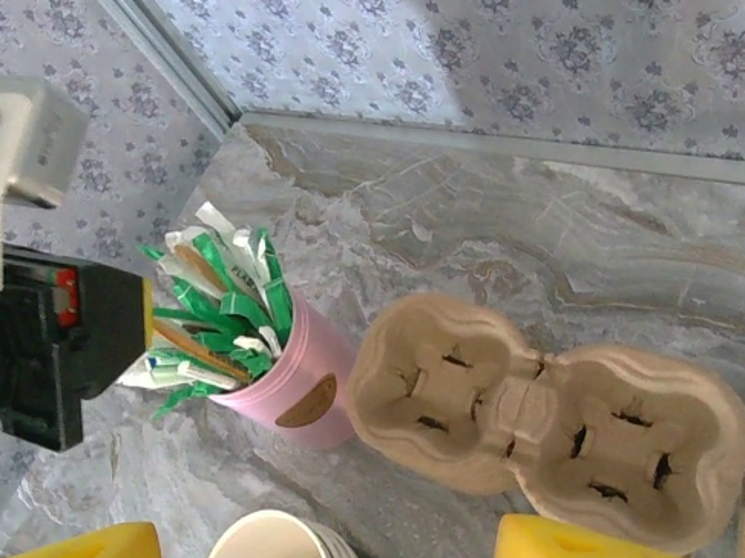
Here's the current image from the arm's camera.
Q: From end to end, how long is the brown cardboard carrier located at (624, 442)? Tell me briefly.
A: About 213 millimetres.
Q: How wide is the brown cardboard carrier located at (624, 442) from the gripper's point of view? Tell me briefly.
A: Best guess: 86 millimetres.
